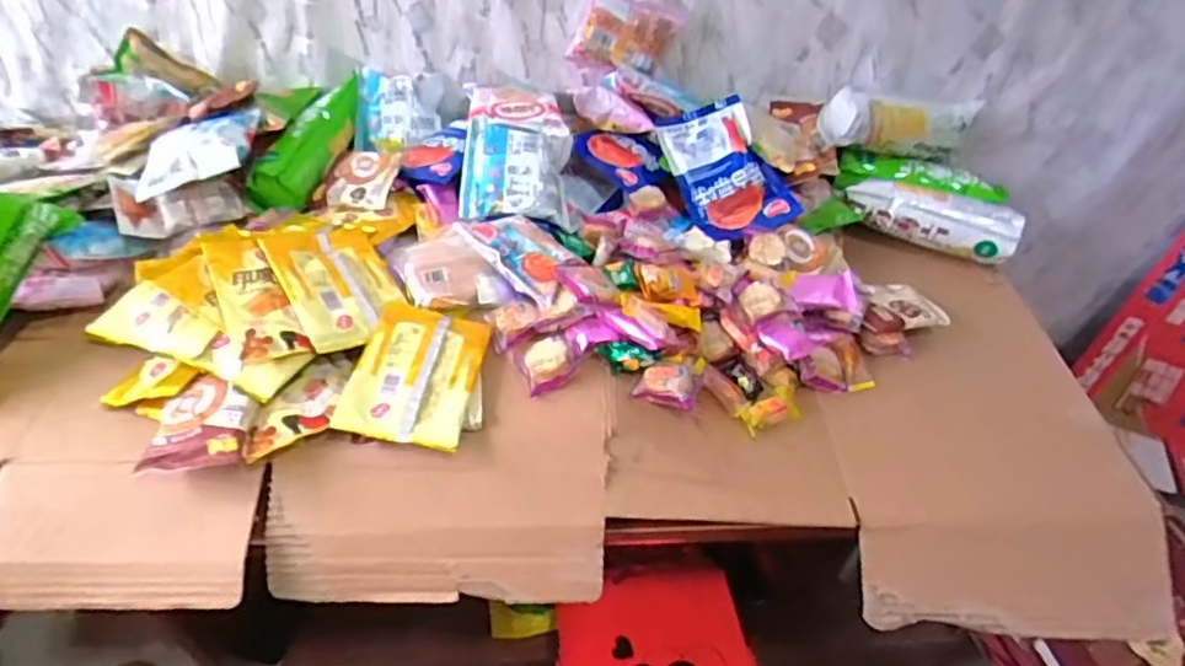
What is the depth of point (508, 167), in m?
0.777
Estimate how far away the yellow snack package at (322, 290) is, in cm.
66.5
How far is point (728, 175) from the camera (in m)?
0.787
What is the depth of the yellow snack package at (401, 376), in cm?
61.2
